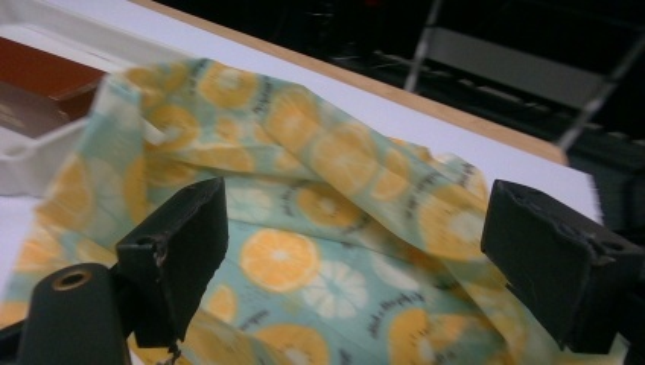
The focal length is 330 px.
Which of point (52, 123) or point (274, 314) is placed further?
point (52, 123)

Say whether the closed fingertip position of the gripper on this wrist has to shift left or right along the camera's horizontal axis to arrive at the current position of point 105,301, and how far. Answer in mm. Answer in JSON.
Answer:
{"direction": "left", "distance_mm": 44}

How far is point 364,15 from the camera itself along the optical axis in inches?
77.20

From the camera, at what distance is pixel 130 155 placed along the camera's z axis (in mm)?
186

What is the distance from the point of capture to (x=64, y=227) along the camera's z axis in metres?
0.14

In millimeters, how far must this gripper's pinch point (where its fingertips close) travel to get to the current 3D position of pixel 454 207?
88

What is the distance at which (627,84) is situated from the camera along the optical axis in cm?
134.6

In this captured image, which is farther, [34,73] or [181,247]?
[34,73]

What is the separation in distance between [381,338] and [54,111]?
26.9 centimetres

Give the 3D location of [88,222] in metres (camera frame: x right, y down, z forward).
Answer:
(-0.112, 0.019, 0.158)

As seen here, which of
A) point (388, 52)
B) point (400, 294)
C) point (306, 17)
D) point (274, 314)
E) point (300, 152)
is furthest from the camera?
point (388, 52)

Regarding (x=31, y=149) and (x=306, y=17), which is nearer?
(x=31, y=149)

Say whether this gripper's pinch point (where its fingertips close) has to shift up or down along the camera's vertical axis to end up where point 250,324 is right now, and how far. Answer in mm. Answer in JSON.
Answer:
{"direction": "down", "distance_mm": 72}

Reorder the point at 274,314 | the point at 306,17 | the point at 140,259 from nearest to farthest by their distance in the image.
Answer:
the point at 140,259 → the point at 274,314 → the point at 306,17

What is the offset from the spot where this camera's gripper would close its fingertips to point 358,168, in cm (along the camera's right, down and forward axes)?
(1.5, -1.8, 9.8)

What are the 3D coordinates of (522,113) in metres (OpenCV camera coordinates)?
(1.148, -0.400, 1.870)

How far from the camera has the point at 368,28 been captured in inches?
78.53

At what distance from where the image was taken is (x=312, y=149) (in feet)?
0.76

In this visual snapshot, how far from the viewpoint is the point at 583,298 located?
0.209 feet

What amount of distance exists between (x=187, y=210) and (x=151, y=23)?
53.6 cm

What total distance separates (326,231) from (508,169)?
0.741ft

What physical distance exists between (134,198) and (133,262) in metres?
0.15

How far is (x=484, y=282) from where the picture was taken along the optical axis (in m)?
0.17

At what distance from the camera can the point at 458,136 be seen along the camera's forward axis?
377 millimetres

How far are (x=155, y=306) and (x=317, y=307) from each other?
14.9cm

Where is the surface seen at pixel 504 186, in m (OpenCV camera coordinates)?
(0.049, 0.001, 0.087)

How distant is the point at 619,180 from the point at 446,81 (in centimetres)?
103.2
